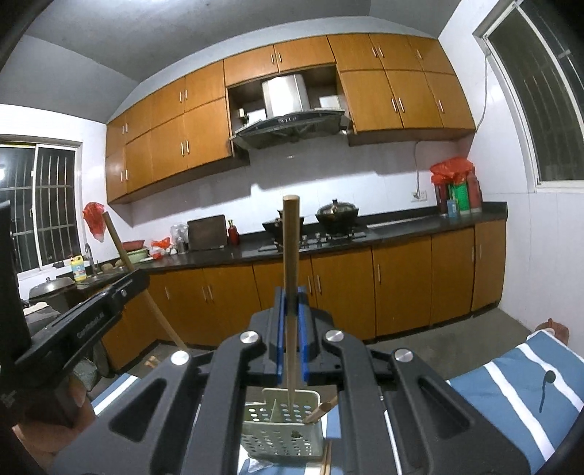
point (377, 301) z distance from camera ... 1.35 meters.
point (142, 159) farther than point (119, 303) by ... 1.60 meters.
depth at point (353, 66) ... 1.32 meters.
